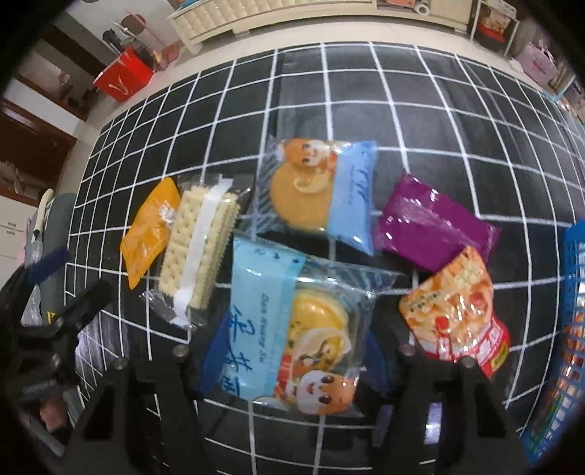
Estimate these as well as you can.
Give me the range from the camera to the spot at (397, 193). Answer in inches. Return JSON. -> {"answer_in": 4.8}
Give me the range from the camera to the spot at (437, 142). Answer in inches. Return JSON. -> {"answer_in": 5.0}
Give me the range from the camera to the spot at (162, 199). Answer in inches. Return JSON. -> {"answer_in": 6.5}
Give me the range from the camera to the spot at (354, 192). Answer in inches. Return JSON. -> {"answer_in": 4.5}
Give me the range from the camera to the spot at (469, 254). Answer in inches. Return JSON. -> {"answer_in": 4.0}
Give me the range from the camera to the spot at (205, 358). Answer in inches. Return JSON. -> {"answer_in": 2.9}
